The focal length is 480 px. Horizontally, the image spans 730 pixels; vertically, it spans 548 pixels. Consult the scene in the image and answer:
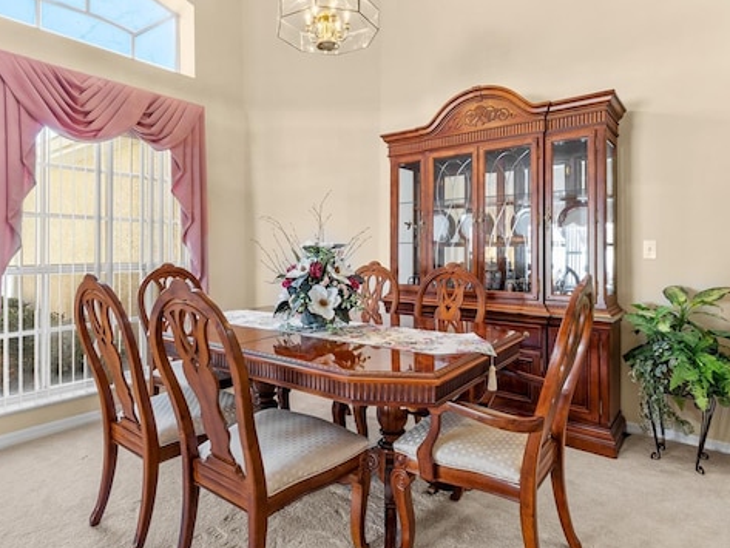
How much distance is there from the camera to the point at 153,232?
3.68 m

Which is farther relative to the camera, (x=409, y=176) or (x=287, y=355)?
(x=409, y=176)

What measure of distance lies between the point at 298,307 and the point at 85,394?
2.11 m

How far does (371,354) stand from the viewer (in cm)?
181

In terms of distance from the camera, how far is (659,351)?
8.33 feet

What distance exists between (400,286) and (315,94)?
6.38 ft

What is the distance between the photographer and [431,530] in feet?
6.52

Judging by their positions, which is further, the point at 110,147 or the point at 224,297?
the point at 224,297

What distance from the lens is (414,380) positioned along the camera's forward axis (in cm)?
152

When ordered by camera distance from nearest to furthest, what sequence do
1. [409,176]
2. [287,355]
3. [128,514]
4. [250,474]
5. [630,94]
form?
1. [250,474]
2. [287,355]
3. [128,514]
4. [630,94]
5. [409,176]

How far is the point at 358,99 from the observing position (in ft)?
13.9

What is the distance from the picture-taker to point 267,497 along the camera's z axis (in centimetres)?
151

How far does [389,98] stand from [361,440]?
326 centimetres

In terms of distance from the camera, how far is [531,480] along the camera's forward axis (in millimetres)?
1571

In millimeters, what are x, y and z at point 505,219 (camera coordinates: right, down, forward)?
(942, -366, 3196)

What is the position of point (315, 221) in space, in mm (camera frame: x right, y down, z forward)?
(-451, -481, 4303)

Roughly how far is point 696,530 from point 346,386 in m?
1.65

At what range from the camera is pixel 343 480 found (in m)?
1.75

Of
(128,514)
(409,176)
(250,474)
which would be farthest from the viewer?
(409,176)

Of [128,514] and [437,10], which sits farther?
[437,10]

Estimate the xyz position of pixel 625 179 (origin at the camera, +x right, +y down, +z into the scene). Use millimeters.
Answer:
(1672, -608, 3052)

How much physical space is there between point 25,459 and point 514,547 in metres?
2.61

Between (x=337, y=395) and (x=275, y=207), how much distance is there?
9.90 ft
